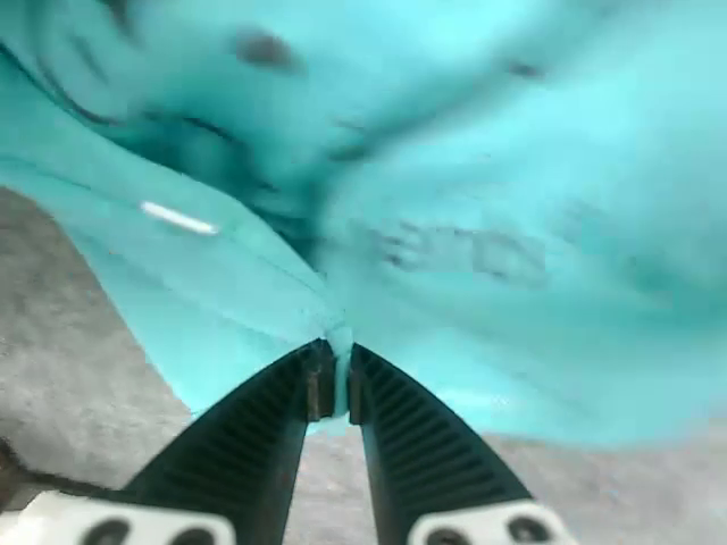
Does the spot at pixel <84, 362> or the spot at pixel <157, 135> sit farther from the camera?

The spot at pixel <84, 362>.

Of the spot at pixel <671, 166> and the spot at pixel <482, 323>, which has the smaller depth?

The spot at pixel <671, 166>.

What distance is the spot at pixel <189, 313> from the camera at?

15.5 centimeters.

